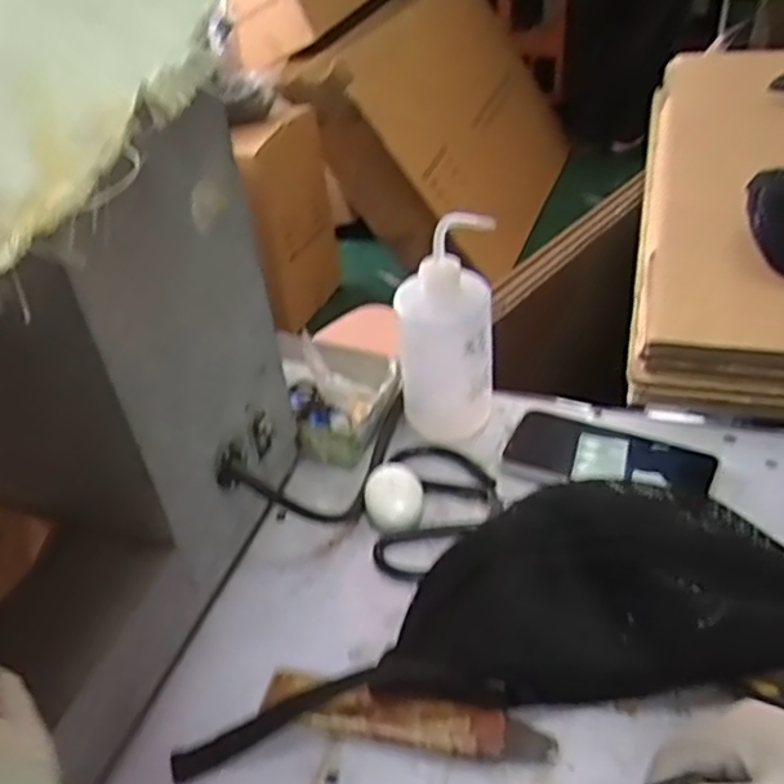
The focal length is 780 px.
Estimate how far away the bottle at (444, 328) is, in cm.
64.6
